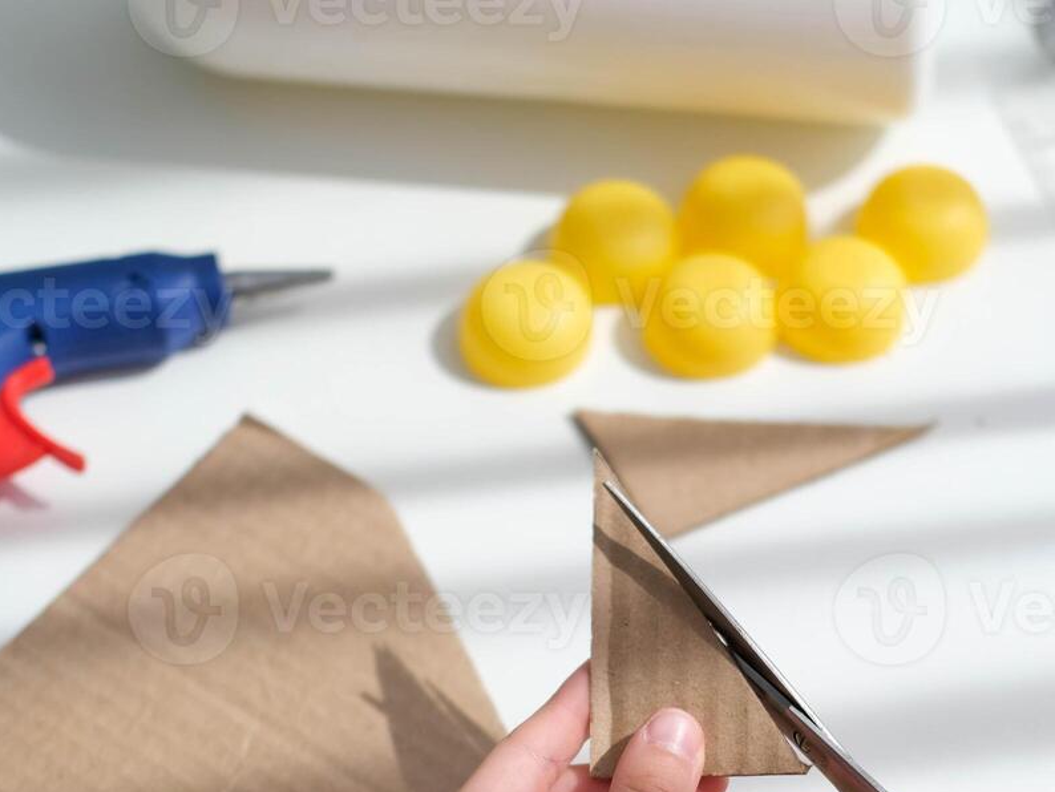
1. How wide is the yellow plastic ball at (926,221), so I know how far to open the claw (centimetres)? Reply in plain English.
My estimate is 3.4cm.
